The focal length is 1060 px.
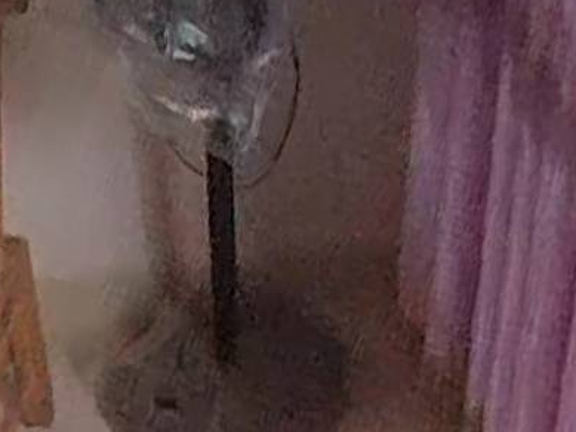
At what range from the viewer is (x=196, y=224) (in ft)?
6.657

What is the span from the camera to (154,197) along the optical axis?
192.5cm

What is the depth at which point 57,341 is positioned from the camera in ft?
6.289

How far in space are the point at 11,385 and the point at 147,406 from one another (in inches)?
9.80

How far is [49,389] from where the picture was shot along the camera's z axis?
1.894 meters

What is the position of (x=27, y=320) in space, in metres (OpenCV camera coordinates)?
(-0.465, 0.186, 1.867)

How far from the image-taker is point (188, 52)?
129.6 cm

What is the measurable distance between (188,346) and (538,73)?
96.8 cm

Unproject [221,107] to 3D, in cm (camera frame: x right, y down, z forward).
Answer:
(-9.5, -15.5, 150.3)

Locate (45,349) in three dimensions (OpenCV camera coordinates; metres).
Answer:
(-0.441, 0.243, 1.904)

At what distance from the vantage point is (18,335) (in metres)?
1.876

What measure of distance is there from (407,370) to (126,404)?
528mm

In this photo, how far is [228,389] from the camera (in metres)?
1.865

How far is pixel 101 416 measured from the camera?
1.894 meters

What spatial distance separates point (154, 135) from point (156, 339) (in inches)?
13.85

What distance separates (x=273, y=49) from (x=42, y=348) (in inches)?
33.69

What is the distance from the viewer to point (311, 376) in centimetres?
184.6

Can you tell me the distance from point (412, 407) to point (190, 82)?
627mm
